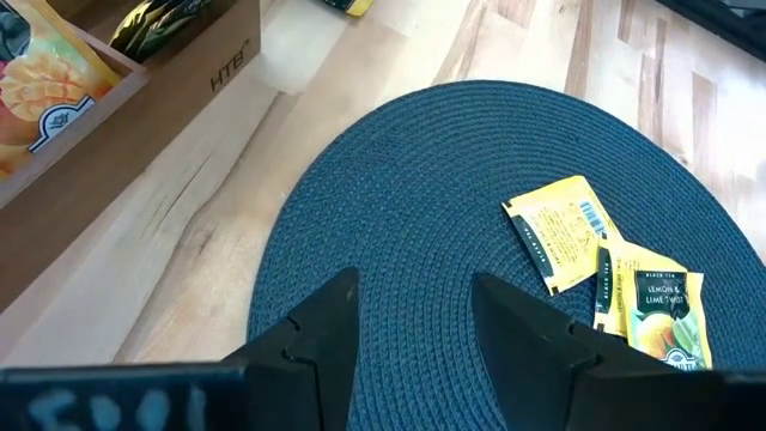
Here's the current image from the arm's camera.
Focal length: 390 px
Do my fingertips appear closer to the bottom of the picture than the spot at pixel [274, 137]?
yes
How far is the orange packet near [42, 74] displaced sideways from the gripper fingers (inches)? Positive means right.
-5.7
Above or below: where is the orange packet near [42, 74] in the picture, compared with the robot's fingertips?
above
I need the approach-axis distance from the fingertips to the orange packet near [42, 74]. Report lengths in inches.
2.5
